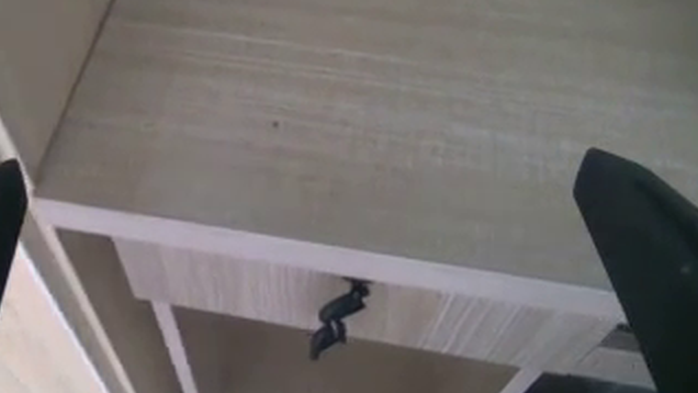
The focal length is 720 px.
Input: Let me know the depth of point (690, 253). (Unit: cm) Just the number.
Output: 11.0
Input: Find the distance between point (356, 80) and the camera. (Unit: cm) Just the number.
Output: 39.6
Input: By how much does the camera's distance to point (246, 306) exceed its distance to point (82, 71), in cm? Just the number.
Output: 6.2
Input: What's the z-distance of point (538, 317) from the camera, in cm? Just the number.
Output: 40.3
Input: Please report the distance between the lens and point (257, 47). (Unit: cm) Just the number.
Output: 40.4
